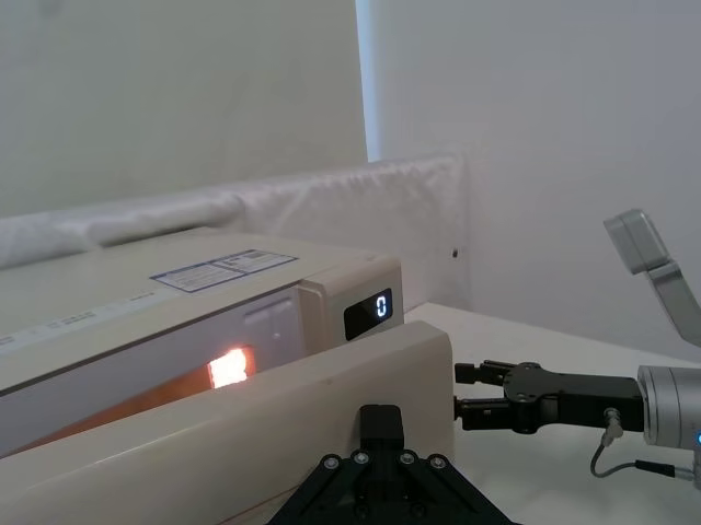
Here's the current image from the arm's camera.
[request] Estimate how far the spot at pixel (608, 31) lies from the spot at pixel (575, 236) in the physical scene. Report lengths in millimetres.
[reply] I'd say 338 millimetres.
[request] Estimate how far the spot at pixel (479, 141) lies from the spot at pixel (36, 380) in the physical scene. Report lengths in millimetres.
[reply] I'd say 830 millimetres.
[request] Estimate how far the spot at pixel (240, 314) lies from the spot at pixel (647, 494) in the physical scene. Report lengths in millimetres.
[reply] I'd say 406 millimetres.
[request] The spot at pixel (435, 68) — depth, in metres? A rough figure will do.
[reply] Roughly 0.87 metres.
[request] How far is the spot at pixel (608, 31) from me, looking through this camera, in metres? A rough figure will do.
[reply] Roughly 0.68 metres.
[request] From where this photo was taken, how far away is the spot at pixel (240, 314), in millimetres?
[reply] The camera is 253 millimetres from the spot at pixel (240, 314).
